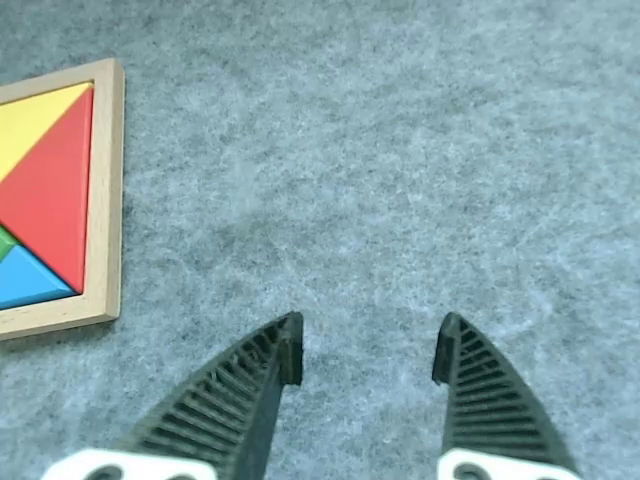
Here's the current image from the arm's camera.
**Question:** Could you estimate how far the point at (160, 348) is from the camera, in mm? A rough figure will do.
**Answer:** about 163 millimetres

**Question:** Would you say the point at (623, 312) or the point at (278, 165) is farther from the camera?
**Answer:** the point at (278, 165)

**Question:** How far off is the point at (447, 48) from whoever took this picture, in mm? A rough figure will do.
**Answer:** about 184 millimetres

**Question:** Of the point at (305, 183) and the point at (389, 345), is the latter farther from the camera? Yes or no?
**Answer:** no

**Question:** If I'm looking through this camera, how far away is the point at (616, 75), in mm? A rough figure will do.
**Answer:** about 166 millimetres

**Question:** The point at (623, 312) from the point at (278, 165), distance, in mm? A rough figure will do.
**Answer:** about 129 millimetres

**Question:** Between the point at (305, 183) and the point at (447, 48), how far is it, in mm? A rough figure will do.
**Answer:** about 81 millimetres

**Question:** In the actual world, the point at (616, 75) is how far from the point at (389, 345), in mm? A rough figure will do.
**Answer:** about 130 millimetres

